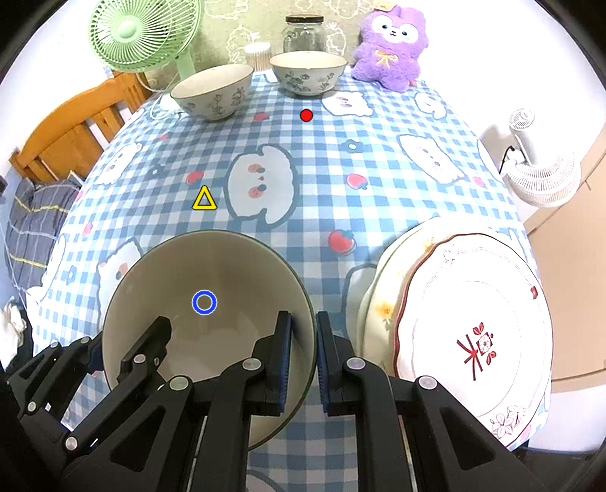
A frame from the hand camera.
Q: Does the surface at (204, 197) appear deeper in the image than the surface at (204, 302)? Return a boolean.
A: true
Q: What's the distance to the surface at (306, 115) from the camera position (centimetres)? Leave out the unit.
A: 29.3
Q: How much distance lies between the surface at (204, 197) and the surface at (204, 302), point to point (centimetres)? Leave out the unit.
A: 13.0
